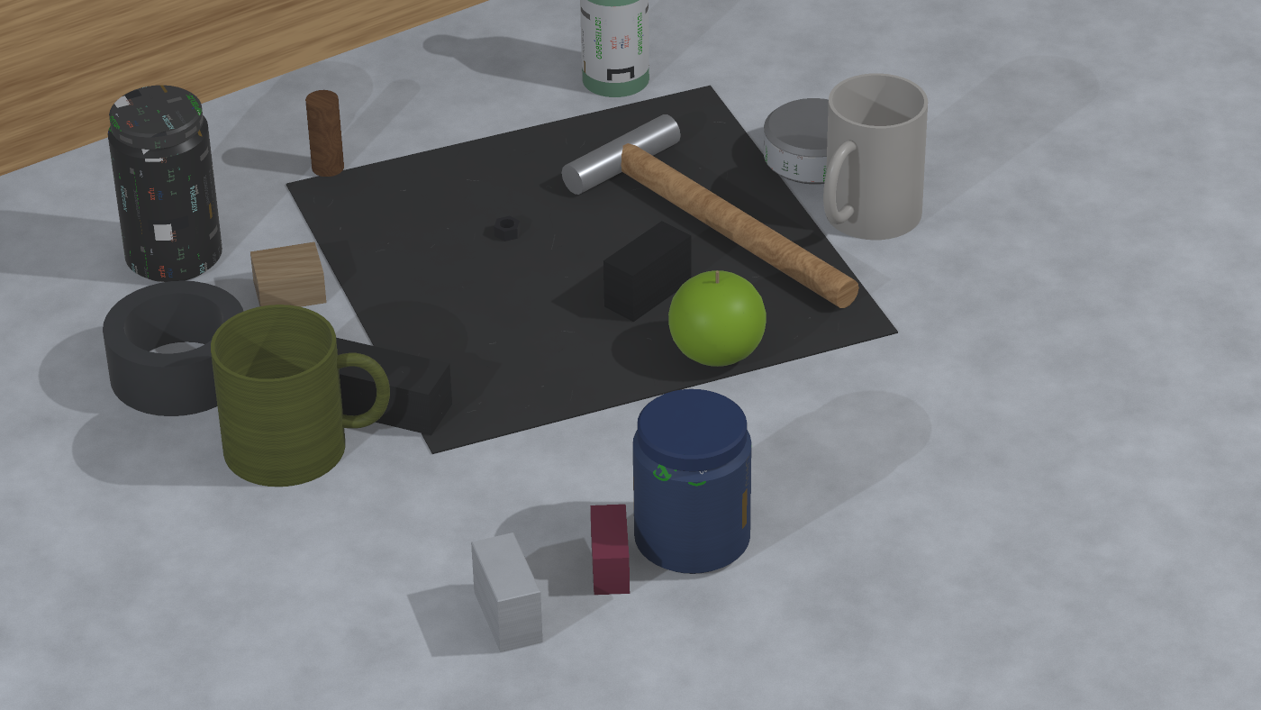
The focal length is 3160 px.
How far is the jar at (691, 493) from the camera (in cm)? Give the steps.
True size ≈ 13.1 cm
Opposite edges: (691, 389), (691, 573)
Size in pixels = 573 − 389 = 184 px
Distance = focal length × true size / size in pixels = 3160 × 13.1 / 184 = 225.0 cm
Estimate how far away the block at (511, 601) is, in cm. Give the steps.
True size ≈ 8.1 cm
Opposite edges: (484, 539), (530, 644)
Size in pixels = √((530 − 484)² + (644 − 539)²) = 115 px
Distance = focal length × true size / size in pixels = 3160 × 8.1 / 115 = 222.6 cm
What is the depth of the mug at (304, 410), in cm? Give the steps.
True size ≈ 13.0 cm
Opposite edges: (292, 306), (313, 479)
Size in pixels = √((313 − 292)² + (479 − 306)²) = 174 px
Distance = focal length × true size / size in pixels = 3160 × 13.0 / 174 = 236.1 cm
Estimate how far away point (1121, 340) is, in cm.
246.7
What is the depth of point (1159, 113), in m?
2.715
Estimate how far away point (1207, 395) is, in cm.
241.1
